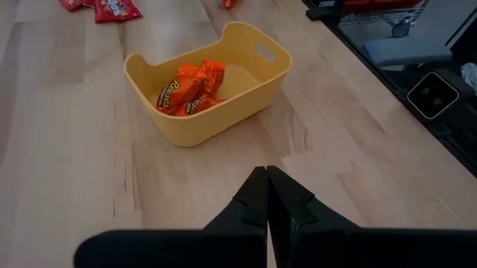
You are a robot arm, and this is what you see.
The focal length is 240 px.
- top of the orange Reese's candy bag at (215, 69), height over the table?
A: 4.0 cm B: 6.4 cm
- A
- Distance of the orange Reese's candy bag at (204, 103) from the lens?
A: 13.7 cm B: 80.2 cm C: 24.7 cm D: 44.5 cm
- C
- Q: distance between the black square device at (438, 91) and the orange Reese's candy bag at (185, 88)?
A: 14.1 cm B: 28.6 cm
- B
